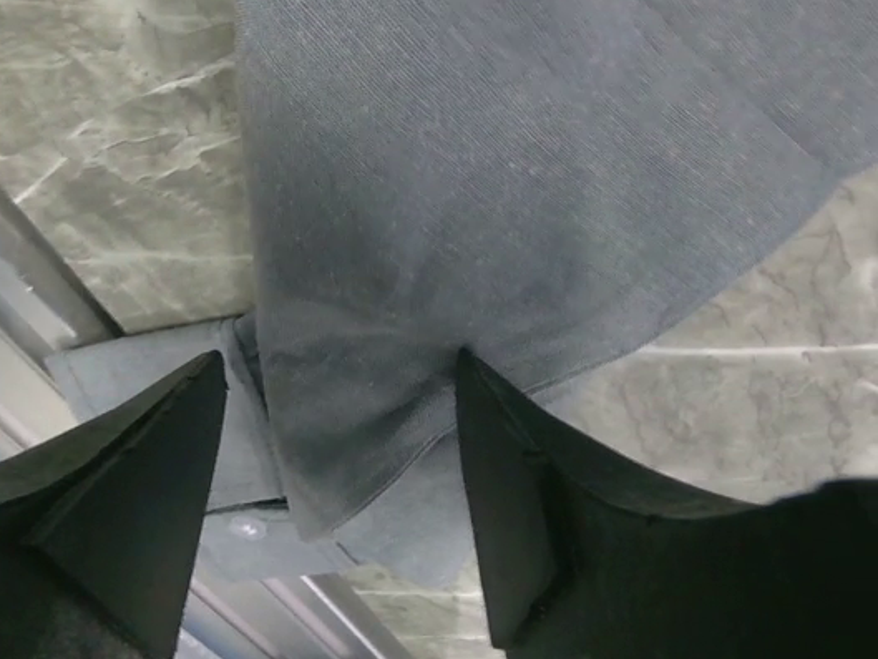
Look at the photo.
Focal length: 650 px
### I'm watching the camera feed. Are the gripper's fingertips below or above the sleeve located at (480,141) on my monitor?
below

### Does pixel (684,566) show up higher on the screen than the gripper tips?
no

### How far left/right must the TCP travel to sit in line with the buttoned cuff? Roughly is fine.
30 millimetres to the left

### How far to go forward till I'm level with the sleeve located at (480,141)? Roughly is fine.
20 millimetres

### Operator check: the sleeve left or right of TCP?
right

